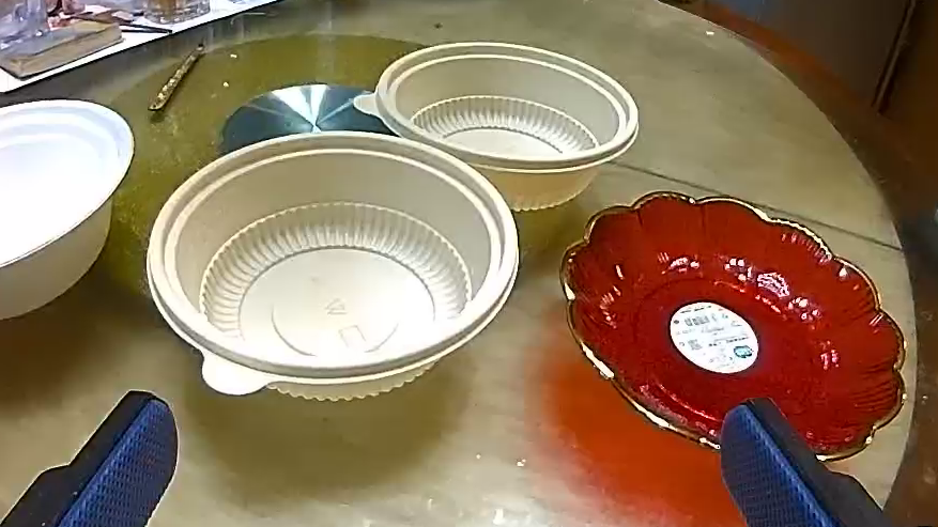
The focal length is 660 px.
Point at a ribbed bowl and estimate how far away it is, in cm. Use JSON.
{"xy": [334, 262], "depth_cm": 30.6}
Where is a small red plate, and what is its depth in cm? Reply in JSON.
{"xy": [733, 323], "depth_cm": 28.7}
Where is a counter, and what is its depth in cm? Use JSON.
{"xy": [412, 487], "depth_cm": 25.4}
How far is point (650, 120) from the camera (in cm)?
51.1
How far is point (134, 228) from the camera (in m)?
0.332
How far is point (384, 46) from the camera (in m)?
0.535
